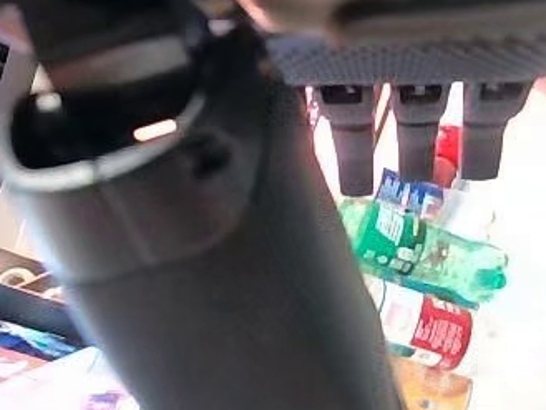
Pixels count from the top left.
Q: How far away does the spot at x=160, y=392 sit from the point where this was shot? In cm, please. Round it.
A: Approximately 7 centimeters
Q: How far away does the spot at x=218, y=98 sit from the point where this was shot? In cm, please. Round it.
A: Approximately 6 centimeters
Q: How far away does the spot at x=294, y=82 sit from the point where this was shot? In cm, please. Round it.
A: Approximately 7 centimeters
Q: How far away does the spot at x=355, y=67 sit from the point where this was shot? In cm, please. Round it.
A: Approximately 6 centimeters
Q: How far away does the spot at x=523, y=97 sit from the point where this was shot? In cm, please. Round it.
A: Approximately 11 centimeters
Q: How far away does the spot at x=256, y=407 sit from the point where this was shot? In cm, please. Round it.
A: Approximately 7 centimeters
